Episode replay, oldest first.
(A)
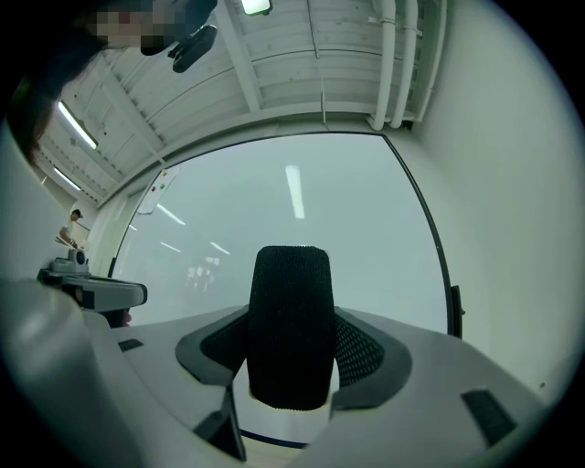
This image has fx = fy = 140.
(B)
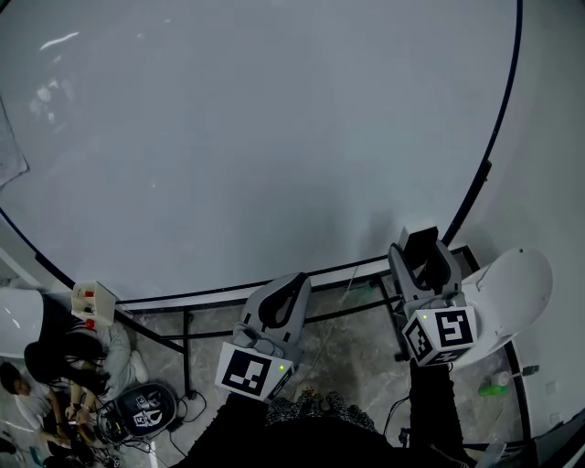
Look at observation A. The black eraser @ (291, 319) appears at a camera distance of 0.080m.
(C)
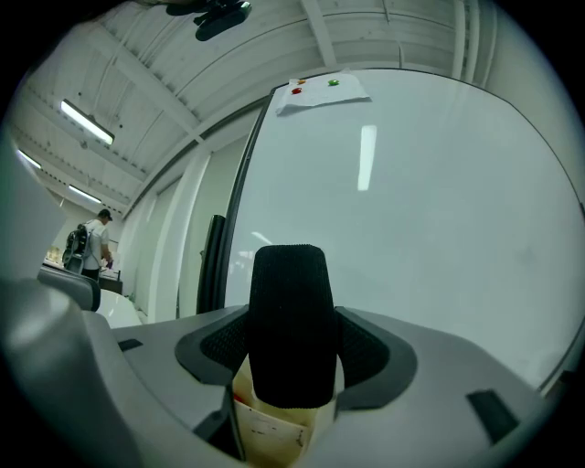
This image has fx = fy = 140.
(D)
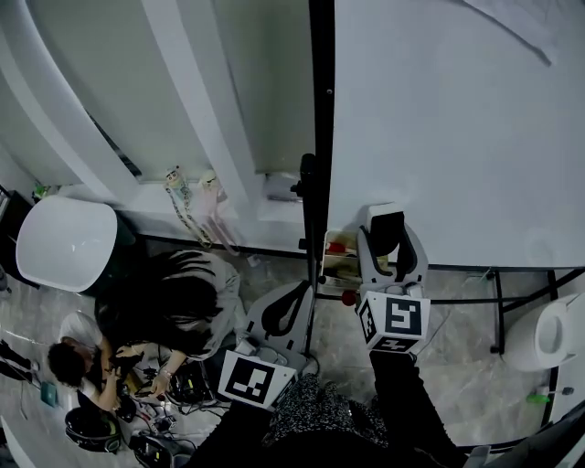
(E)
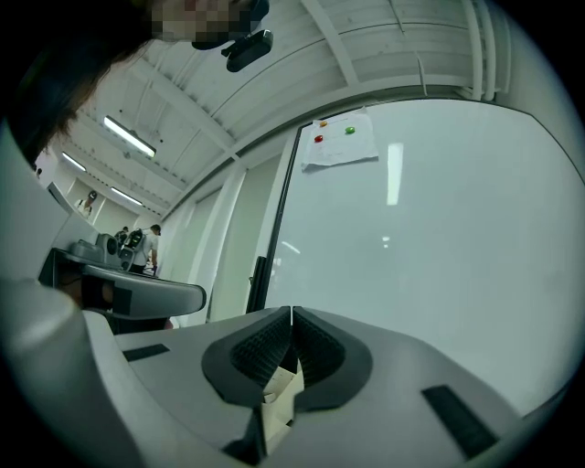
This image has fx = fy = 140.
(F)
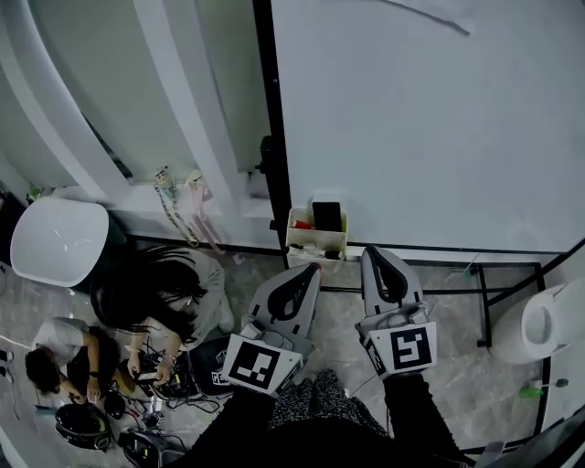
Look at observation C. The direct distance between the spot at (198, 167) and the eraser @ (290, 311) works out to 1.886m.
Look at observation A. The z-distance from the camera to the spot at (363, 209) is 0.295m.
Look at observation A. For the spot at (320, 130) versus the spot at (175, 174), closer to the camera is the spot at (175, 174).
